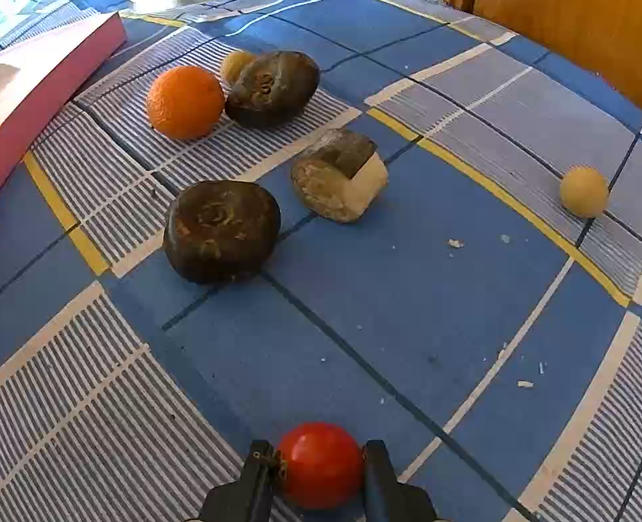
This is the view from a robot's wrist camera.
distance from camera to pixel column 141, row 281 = 151 millimeters
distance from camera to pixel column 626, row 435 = 115 millimeters
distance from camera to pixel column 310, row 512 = 106 millimeters
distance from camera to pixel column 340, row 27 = 273 millimeters
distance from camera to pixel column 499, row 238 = 166 millimeters
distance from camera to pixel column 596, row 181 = 164 millimeters
